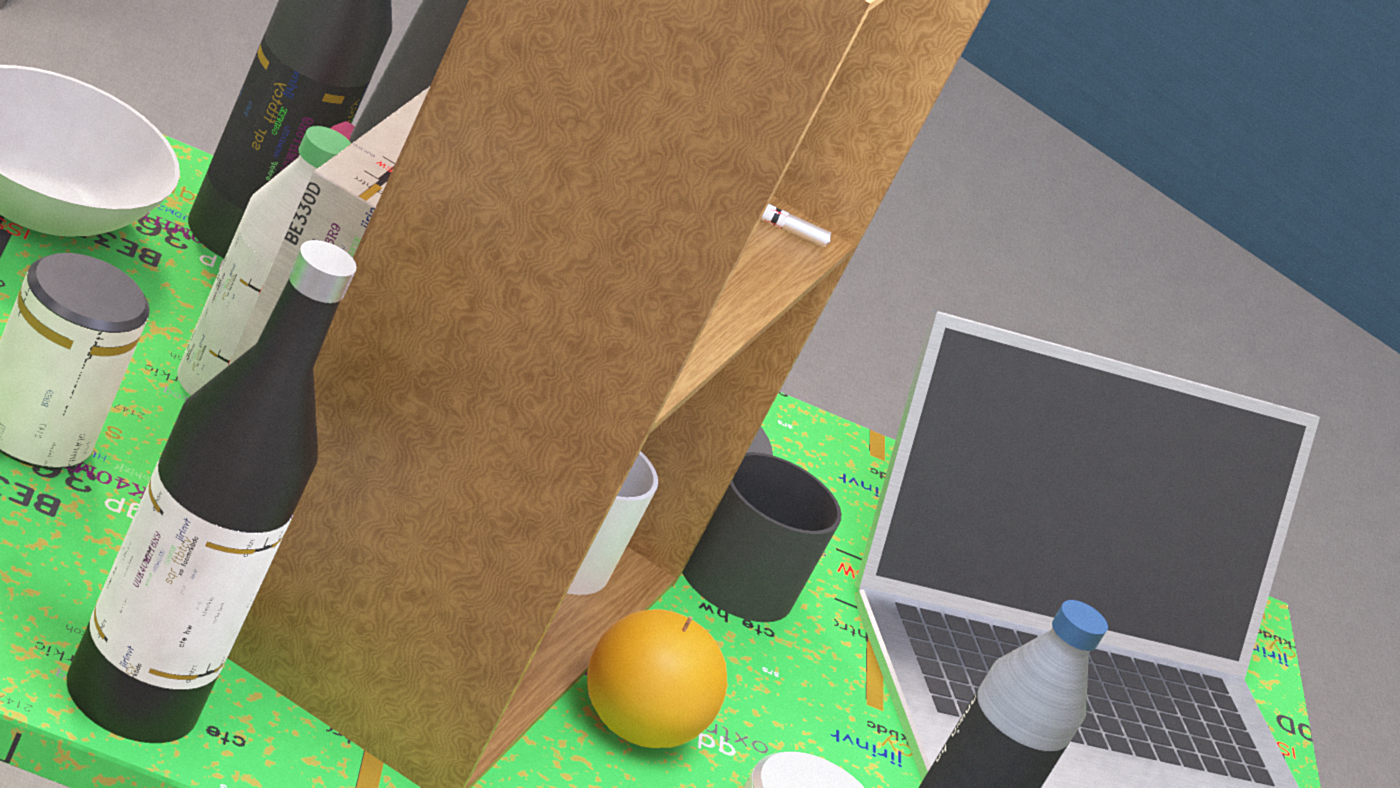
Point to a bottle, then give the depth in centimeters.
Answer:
[1023, 709], 196.7 centimeters

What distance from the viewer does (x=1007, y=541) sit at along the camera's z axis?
7.496 feet

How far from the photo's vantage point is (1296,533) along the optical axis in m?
4.659

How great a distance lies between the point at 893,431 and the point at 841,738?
229.9 cm

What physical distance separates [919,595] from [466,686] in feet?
1.621

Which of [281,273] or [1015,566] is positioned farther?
[1015,566]

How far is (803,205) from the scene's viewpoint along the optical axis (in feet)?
6.716

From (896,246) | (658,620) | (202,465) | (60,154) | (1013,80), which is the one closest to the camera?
(202,465)

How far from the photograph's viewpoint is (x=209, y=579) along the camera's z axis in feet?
5.791

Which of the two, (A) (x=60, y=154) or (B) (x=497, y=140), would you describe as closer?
(B) (x=497, y=140)

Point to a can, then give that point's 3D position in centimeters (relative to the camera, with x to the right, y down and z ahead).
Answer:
(65, 357), at (-36.5, -2.1, 193.9)

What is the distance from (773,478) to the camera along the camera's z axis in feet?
7.269

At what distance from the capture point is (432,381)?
1800 millimetres

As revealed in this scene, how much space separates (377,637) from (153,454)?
25.3 centimetres

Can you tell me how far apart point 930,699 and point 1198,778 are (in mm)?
201

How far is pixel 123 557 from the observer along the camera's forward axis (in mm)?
1788

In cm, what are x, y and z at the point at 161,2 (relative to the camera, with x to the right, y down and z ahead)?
(-72.0, -52.3, 450.3)

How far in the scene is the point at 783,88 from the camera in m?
1.666

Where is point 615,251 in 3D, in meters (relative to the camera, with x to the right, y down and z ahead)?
(-0.043, -0.073, 1.732)
